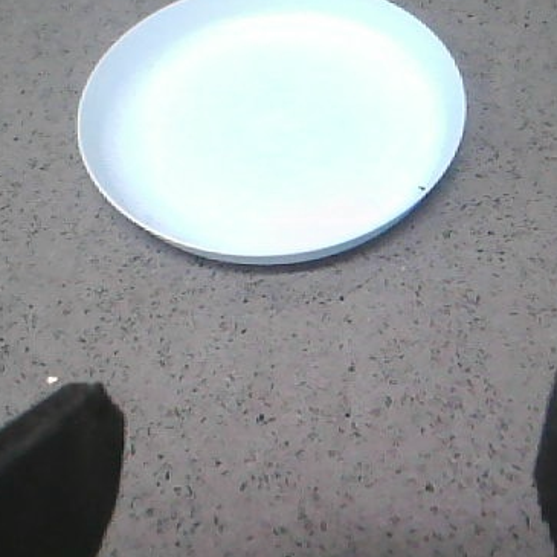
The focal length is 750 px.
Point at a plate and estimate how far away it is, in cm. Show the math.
Location: (267, 121)
Edge pixels: (78, 122), (463, 122)
Size in pixels = 463 - 78 = 385 px
Real size ≈ 18.2 cm
Depth = focal length × real size / size in pixels = 750 × 18.2 / 385 = 35.5 cm
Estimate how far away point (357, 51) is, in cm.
40.3
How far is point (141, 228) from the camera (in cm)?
34.3
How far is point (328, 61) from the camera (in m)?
0.402
